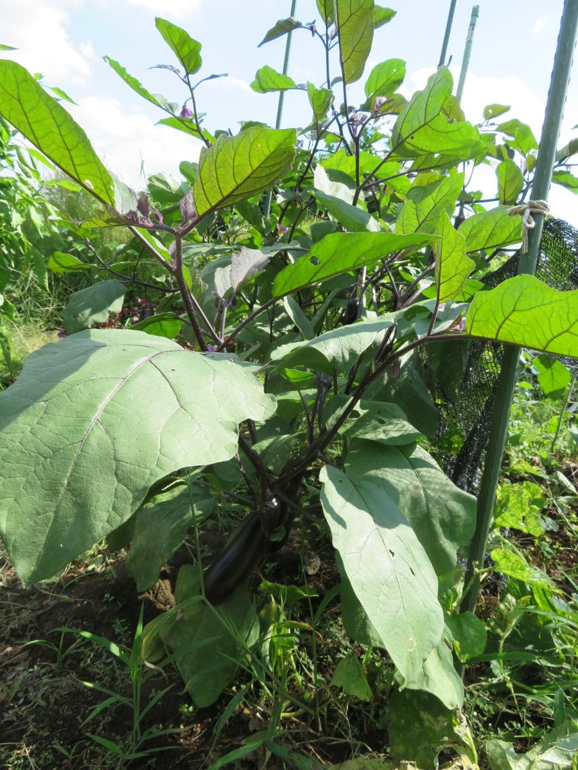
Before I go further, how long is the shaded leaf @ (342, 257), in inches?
7.0
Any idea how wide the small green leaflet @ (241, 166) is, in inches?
2.6
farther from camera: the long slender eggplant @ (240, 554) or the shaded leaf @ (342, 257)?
long slender eggplant
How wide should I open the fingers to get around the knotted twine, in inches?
1.9
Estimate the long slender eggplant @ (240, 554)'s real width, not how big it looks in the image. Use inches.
2.0
